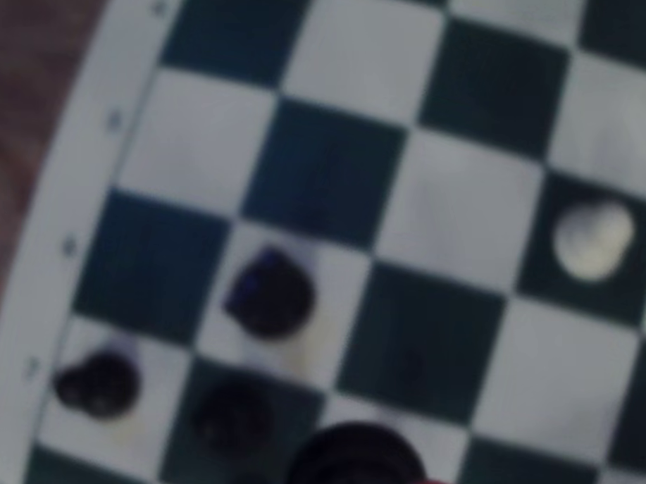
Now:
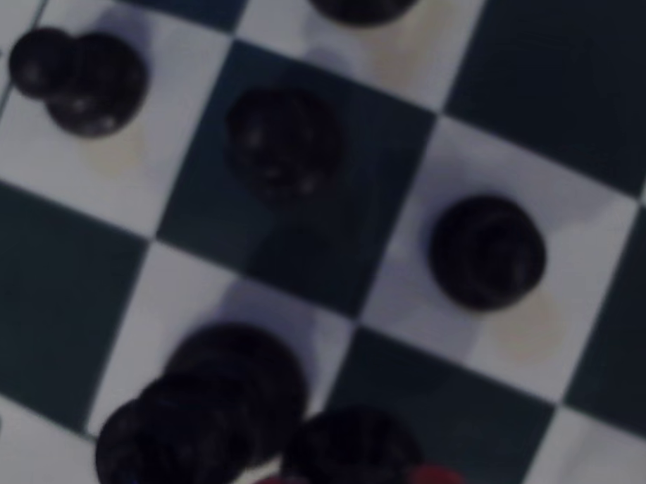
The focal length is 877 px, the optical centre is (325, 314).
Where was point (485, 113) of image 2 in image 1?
[358, 387]
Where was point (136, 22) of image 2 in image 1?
[130, 344]
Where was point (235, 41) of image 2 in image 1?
[196, 357]
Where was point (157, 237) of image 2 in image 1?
[158, 481]
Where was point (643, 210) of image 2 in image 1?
[473, 437]
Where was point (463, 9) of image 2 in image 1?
[338, 317]
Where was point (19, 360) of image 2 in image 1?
out of view
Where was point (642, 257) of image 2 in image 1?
[472, 466]
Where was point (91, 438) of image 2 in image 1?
out of view
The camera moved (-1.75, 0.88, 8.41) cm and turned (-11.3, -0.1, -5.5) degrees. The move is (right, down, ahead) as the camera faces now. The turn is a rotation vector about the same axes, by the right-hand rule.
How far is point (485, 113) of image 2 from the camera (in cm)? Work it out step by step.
In image 1: (358, 387)
Lens distortion: too large to triangulate
Depth ≈ 14.1 cm
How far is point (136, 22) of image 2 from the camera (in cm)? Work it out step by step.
In image 1: (130, 344)
Lens distortion: too large to triangulate
Depth ≈ 14.4 cm
